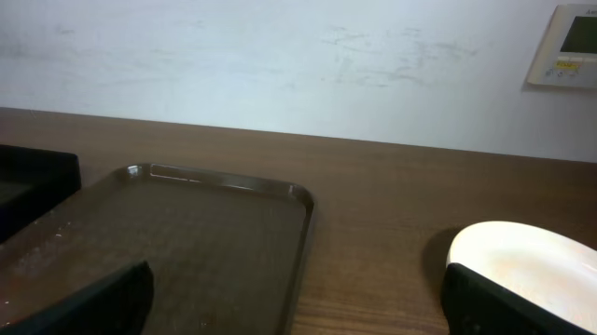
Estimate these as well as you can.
Report the depth value at the small control panel at (570, 42). (Unit: mm) A rough figure will do. 504 mm
need distance the pale wall at (233, 55) to the small control panel at (570, 42)
(Unit: mm) A rough figure will do. 585 mm
Tell me the distance from the viewpoint to the pale wall at (233, 55). (Unit: mm) A rough figure will do. 579 mm
is the camera less than 300 mm away from the spot at (433, 60)
Answer yes or no. no
Estimate how far from the lens the spot at (380, 51) is. (Unit: mm) A rough figure will do. 546 mm
